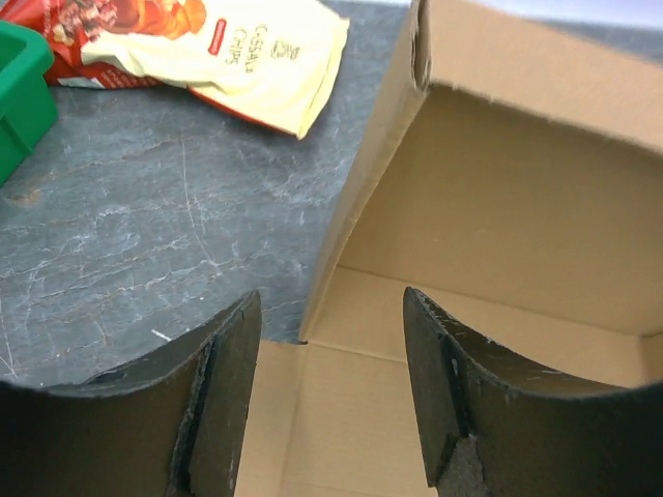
1. Depth estimate for the surface at [146, 225], please. Use inches.
11.2
2. 4 inches — is the surface at [46, 348] closer than that to the camera?
no
3. i need the depth for the surface at [148, 234]
Use inches.
11.1
